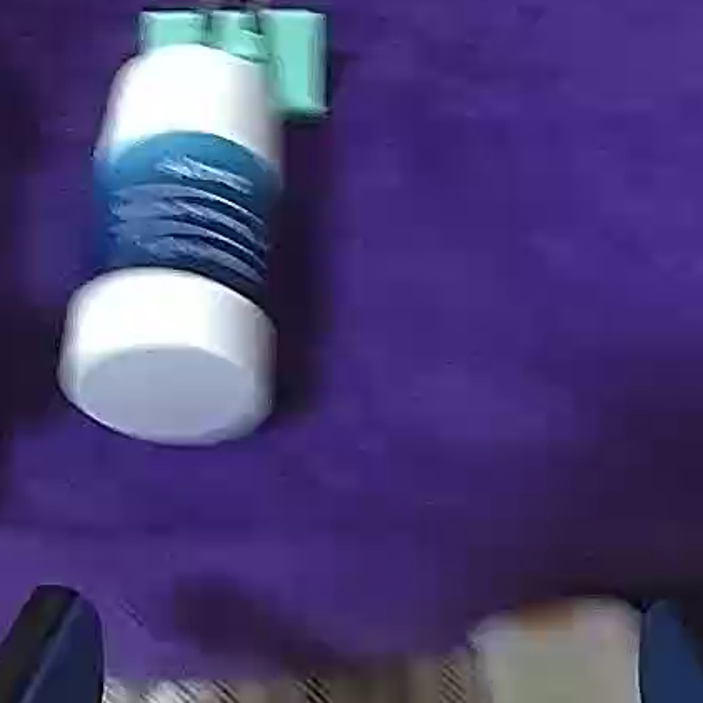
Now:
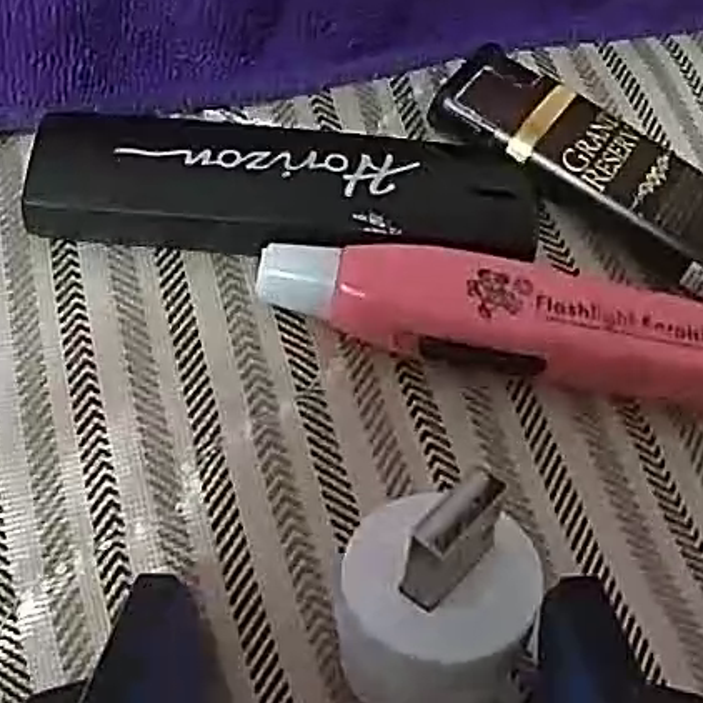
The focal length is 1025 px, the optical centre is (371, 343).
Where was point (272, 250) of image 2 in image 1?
out of view
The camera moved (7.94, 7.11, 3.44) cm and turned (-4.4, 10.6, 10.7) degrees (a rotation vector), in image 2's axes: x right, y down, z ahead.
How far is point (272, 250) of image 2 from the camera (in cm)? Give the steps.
Match in image 1: out of view, so can't triangulate
Estimated depth ≈ 14.8 cm
